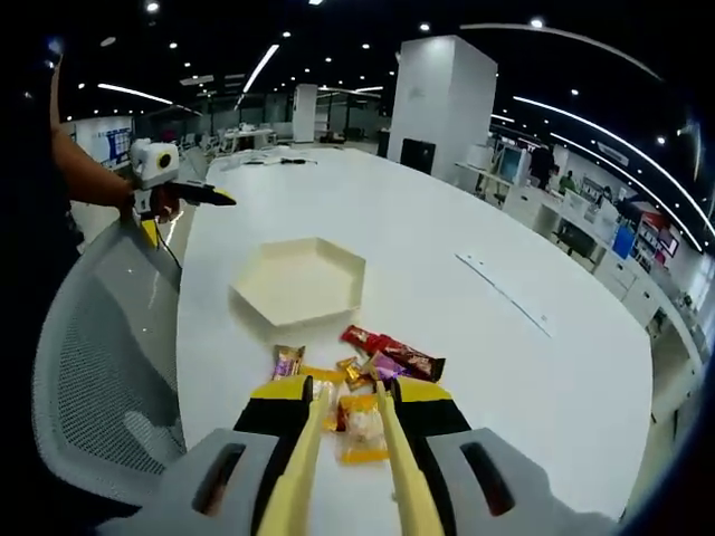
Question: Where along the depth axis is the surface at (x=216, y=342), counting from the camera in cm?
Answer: Around 27.2 centimetres.

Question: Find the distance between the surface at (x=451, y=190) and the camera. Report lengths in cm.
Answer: Around 106.5 centimetres.

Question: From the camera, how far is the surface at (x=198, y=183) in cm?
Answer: Around 32.0 centimetres.

